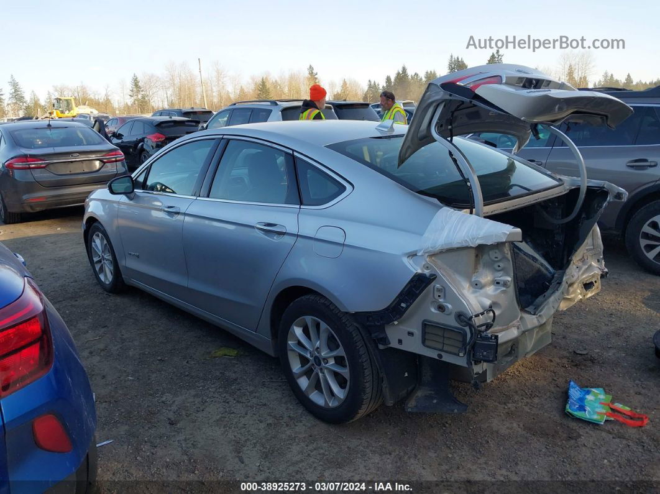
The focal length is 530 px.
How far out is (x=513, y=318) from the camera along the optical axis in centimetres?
262

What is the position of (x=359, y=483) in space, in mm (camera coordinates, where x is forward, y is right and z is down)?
(2611, 145, 1159)

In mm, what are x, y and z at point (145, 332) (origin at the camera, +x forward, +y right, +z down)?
(4445, -1539, 711)

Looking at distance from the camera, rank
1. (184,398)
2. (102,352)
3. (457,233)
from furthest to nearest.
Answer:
(102,352), (184,398), (457,233)

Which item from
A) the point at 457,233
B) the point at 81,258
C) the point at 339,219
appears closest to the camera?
the point at 457,233

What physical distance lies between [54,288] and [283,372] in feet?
10.7

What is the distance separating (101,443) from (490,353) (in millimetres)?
2178

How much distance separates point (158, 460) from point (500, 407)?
1.97m

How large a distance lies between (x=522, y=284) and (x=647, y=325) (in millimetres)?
1702

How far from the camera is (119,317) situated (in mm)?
4777

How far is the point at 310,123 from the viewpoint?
381 cm

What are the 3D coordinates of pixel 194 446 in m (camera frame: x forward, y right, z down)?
(2.94, -0.75, 1.10)

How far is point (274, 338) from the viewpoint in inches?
133

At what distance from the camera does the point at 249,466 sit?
2.76 m

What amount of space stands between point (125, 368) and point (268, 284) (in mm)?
1424

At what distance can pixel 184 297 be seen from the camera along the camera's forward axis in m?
4.11

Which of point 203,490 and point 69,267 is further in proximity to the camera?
point 69,267

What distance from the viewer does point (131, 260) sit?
15.5 feet

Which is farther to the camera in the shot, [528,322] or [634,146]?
[634,146]

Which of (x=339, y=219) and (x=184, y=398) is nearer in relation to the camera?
(x=339, y=219)

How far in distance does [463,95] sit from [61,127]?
845 centimetres

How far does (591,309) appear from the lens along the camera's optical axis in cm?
454

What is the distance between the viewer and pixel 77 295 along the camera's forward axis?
534 cm
